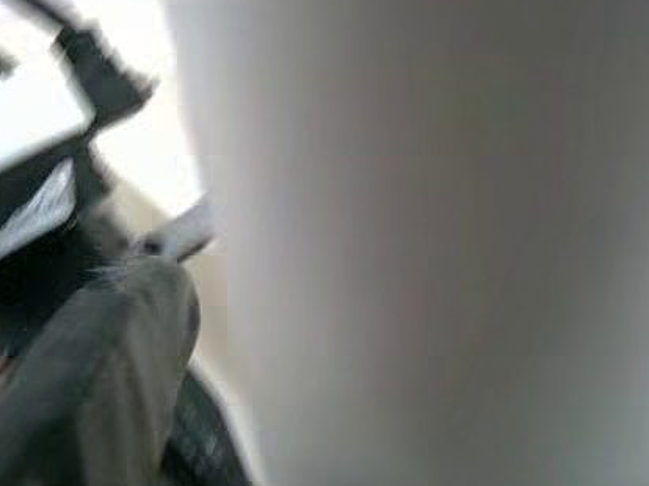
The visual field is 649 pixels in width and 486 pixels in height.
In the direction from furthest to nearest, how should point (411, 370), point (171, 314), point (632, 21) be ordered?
point (171, 314)
point (411, 370)
point (632, 21)

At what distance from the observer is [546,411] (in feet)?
0.208

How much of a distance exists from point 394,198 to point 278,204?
13mm

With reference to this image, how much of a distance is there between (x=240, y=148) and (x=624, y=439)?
5.0cm

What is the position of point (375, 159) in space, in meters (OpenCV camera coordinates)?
(0.004, -0.007, 0.053)

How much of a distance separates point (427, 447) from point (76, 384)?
0.038 metres

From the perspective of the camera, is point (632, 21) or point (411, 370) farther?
point (411, 370)

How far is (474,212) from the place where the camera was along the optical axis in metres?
0.053

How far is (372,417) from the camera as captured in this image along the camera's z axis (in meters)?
0.070

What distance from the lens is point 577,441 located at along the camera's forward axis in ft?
0.217

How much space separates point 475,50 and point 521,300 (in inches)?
0.88

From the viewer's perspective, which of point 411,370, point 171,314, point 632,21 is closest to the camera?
point 632,21

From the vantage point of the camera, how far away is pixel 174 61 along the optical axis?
6.6cm

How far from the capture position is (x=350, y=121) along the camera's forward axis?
5.2 cm

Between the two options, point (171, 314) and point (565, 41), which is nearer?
point (565, 41)

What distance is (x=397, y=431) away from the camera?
0.070m

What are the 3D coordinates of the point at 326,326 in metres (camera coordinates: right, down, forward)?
(0.000, 0.009, 0.067)

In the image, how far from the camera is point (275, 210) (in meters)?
0.063

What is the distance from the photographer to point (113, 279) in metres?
0.090

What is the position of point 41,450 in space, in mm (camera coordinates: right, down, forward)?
(-29, 22, 67)
